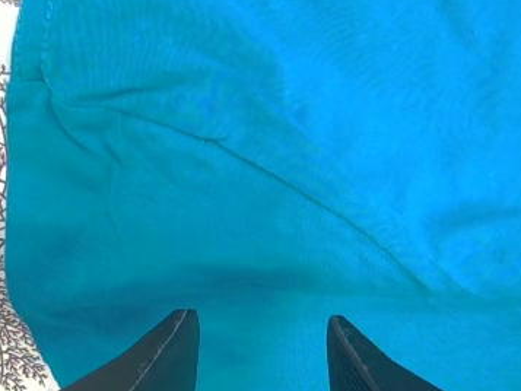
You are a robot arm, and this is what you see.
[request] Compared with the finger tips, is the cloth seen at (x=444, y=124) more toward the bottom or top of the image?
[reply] top
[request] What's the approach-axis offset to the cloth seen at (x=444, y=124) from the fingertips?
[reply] 2.1 in
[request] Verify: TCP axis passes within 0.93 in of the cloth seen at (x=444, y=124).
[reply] no
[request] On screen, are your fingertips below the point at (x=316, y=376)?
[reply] no
